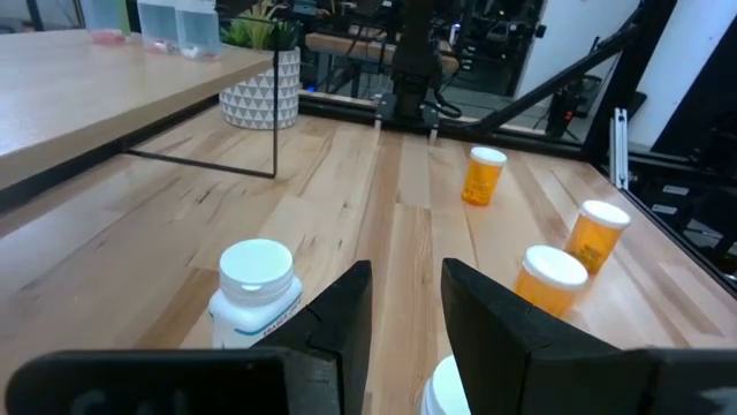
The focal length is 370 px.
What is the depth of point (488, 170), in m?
0.461
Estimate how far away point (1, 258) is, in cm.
29.7
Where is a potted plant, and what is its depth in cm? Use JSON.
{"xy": [259, 34], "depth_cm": 56.0}
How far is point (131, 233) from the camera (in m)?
0.345
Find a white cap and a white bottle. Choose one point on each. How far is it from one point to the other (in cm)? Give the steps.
White cap: pixel (551, 265), depth ≈ 26.9 cm
White bottle: pixel (255, 303), depth ≈ 19.6 cm
Difference across the image ≈ 19.2 cm
Depth difference = 26.9 - 19.6 = 7.3 cm
Straight-line distance = √(difference across the image² + depth difference²) = √(19.2² + 7.3²) = 20.5 cm
